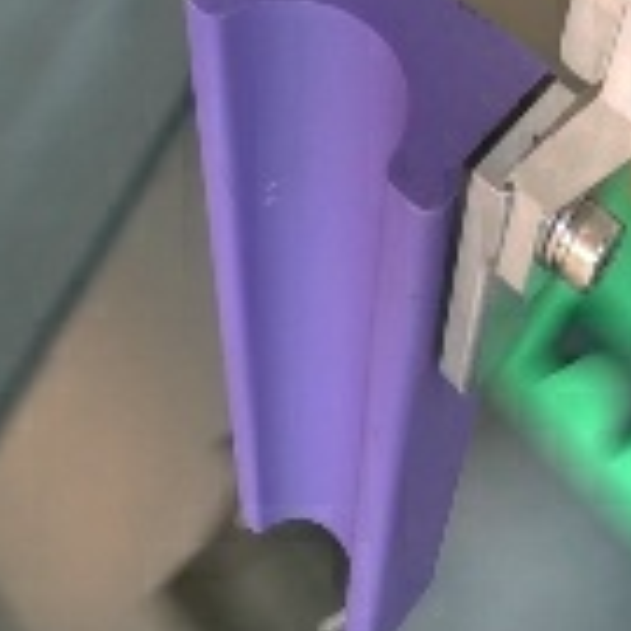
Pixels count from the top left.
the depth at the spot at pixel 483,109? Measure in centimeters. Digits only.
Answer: 12
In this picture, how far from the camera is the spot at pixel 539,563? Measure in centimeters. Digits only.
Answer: 43
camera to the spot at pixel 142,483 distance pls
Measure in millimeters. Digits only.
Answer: 509
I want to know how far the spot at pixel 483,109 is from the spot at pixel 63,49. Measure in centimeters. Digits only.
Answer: 43
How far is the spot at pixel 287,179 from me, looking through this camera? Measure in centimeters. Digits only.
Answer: 15
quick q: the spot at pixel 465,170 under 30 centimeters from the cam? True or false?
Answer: true
